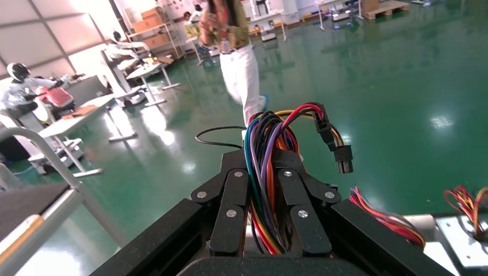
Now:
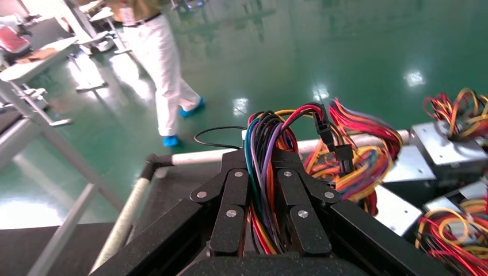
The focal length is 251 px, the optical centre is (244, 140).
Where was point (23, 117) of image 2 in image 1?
[70, 187]
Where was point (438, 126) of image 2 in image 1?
[462, 222]
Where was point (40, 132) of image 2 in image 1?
[82, 201]
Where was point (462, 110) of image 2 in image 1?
[485, 208]
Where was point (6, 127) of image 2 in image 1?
[54, 199]
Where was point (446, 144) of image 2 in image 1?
[472, 243]
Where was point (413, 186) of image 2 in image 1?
out of view
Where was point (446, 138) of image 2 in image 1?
[472, 236]
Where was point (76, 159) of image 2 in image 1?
[110, 226]
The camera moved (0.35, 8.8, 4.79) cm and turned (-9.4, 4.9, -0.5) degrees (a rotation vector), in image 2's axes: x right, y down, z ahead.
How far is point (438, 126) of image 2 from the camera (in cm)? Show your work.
In image 1: (462, 222)
Lens distortion: small
Corrected for the turn = (462, 222) rotated by (9.4, -4.9, 0.5) degrees = (419, 176)
Disparity in y = 176 - 126 = 50 px
Pixels from centre = 176 - 140 = 36 px
Depth = (focal length * move down - pixels from centre * move ahead) / disparity = (251 * 8.8 - 36 * 4.79) / 50 = (2208.8 - 172.44) / 50 = 2036.36 / 50 = 40.7 cm
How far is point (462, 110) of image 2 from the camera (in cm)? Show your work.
In image 1: (485, 208)
Lens distortion: small
Corrected for the turn = (485, 208) rotated by (9.4, -4.9, 0.5) degrees = (440, 164)
Disparity in y = 164 - 110 = 54 px
Pixels from centre = 164 - 140 = 24 px
Depth = (focal length * move down - pixels from centre * move ahead) / disparity = (251 * 8.8 - 24 * 4.79) / 54 = (2208.8 - 114.96) / 54 = 2093.84 / 54 = 38.8 cm
